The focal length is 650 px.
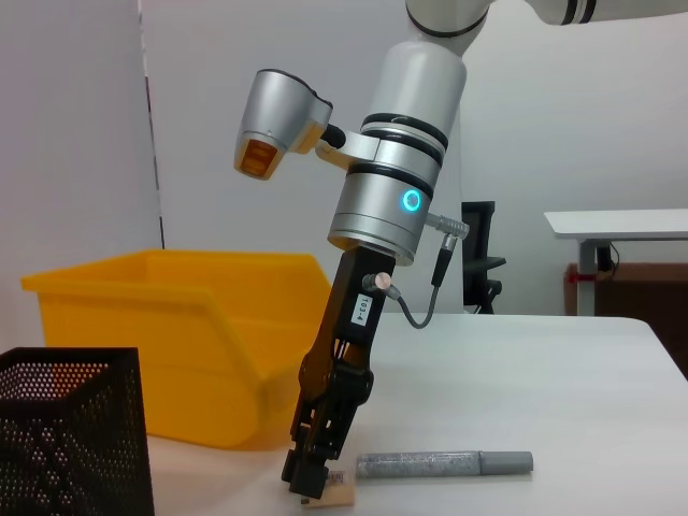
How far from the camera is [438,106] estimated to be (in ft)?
1.262

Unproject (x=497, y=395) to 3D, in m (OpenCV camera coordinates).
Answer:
(0.132, 0.110, 0.542)

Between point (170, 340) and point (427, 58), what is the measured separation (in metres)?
0.252

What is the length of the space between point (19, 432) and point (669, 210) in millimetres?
2522

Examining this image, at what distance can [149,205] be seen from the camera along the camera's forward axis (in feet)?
2.829

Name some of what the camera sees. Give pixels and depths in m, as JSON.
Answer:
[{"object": "small tan eraser", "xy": [331, 500], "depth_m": 0.386}]

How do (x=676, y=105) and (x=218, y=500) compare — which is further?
(x=676, y=105)

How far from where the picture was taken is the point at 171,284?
611 mm

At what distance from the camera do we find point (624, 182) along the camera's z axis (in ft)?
8.317

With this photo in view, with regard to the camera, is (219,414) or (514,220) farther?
(514,220)

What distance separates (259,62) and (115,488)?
614 mm

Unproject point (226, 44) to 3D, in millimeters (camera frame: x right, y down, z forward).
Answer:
(-137, -270, 821)

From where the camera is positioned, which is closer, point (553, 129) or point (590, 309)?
point (590, 309)

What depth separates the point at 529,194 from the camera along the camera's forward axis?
2.603m

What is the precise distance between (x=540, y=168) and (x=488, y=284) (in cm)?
100.6

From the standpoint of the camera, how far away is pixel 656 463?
0.419 m

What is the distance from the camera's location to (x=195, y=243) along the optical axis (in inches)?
34.89

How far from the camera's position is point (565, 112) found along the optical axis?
2521 millimetres
